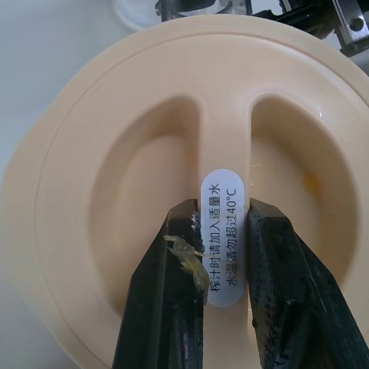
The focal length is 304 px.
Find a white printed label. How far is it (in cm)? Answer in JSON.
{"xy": [221, 230], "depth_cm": 9.0}
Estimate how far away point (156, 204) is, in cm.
11.3
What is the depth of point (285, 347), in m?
0.065
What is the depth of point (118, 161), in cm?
10.6
